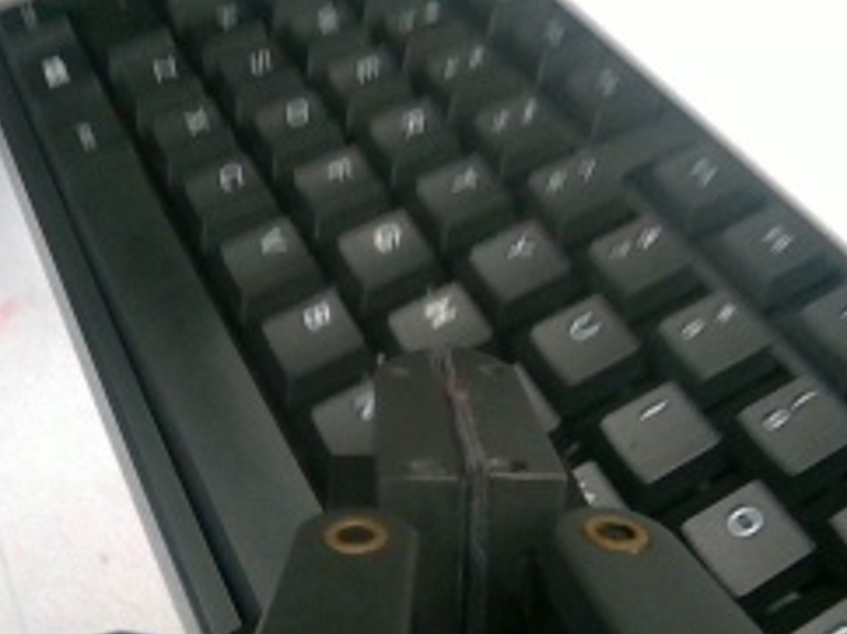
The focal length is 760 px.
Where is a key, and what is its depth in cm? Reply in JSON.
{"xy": [663, 443], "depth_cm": 11.4}
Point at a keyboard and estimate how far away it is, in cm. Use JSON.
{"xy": [358, 169], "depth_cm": 14.7}
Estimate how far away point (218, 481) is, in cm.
11.7
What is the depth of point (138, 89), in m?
0.16
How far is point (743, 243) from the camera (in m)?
0.13
